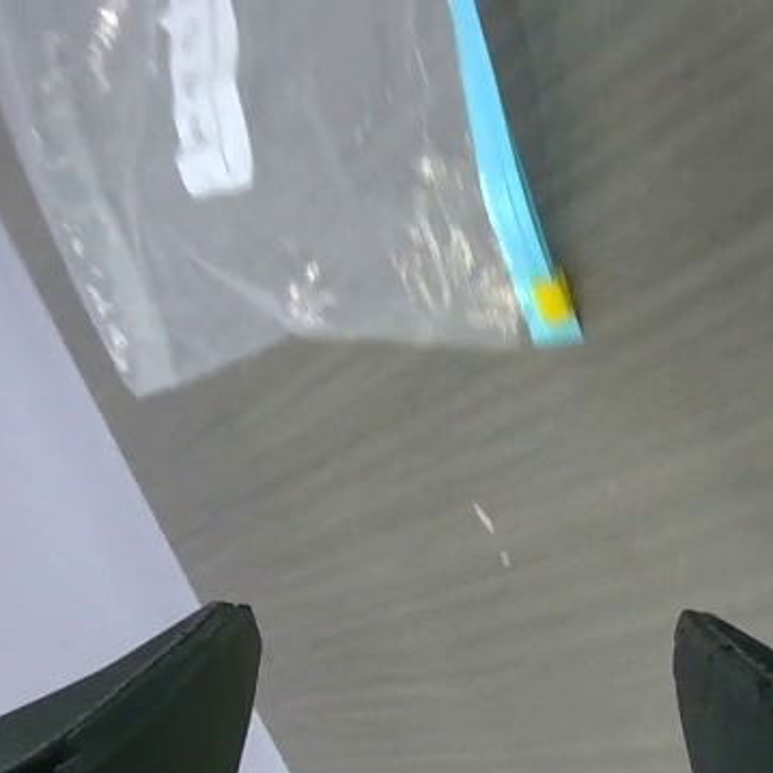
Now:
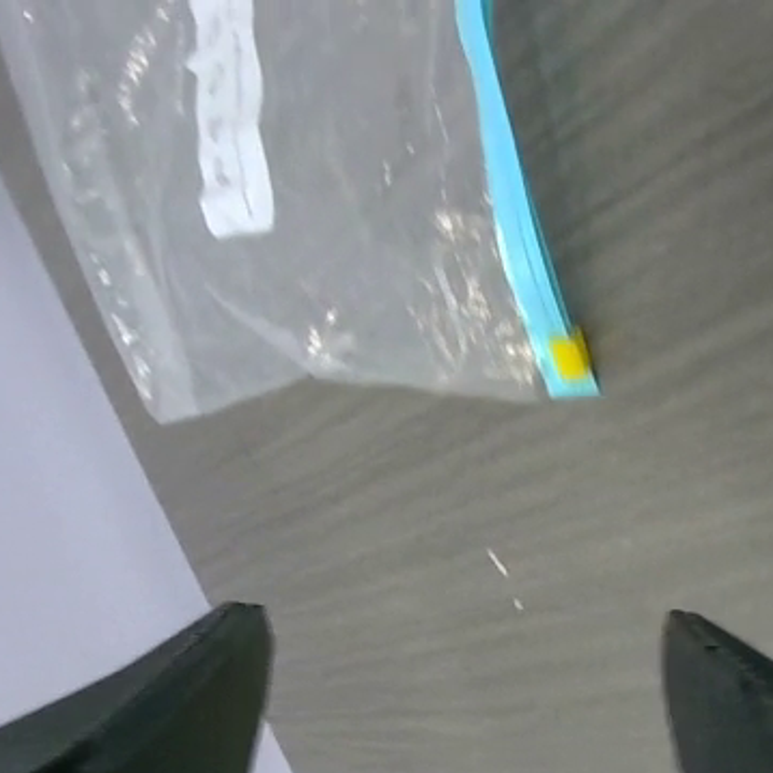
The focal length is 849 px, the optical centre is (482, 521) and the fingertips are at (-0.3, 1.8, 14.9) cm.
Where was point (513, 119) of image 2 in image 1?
[495, 60]
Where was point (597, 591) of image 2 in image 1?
[584, 538]
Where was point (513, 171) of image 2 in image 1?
[495, 113]
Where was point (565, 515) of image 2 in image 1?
[550, 463]
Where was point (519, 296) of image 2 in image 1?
[503, 240]
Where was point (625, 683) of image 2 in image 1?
[614, 631]
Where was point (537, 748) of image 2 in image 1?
[526, 704]
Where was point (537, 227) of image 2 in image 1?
[520, 169]
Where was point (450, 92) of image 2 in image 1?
[430, 35]
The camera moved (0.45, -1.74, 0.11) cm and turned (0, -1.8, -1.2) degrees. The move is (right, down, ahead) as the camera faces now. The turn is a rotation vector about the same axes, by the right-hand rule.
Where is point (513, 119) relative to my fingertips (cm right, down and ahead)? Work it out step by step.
In image 1: (495, 60)
Lens distortion: small
With the camera's turn undone = (495, 60) rotated by (0, 1.8, 1.2) degrees = (531, 60)
Parallax in y = 60 - 119 = -59 px
Pixels from centre = 60 - 521 = -461 px
Depth = (focal length * move down - pixels from centre * move ahead) / parallax = (849 * (-1.74) - (-461) * 0.11) / (-59) = (-1477.26 - (-50.71)) / (-59) = -1426.55 / (-59) = 24.2 cm
Right of the camera = (x - centre x) * depth / focal length = (513 - 482) * 24.2 / 849 = 0.9 cm
Down from the camera = (y - centre y) * depth / focal length = (119 - 521) * 24.2 / 849 = -11.5 cm
Offset = (right, down, depth) - fingertips = (0.9, -11.5, 24.2) - (-0.3, 1.8, 14.9) = (1.2, -13.3, 9.3) cm
Between the fingers? no
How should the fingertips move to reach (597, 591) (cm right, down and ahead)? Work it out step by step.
In image 1: (584, 538)
Lens distortion: small
With the camera's turn undone = (584, 538) rotated by (0, 1.8, 1.2) degrees = (611, 540)
Parallax in y = 540 - 591 = -51 px
Pixels from centre = 540 - 521 = 19 px
Depth = (focal length * move down - pixels from centre * move ahead) / parallax = (849 * (-1.74) - 19 * 0.11) / (-51) = (-1477.26 - 2.09) / (-51) = -1479.35 / (-51) = 29.0 cm
Right of the camera = (x - centre x) * depth / focal length = (597 - 482) * 29.0 / 849 = 3.9 cm
Down from the camera = (y - centre y) * depth / focal length = (591 - 521) * 29.0 / 849 = 2.4 cm
Offset = (right, down, depth) - fingertips = (3.9, 2.4, 29.0) - (-0.3, 1.8, 14.9) = (4.2, 0.6, 14.1) cm
Between the fingers? no
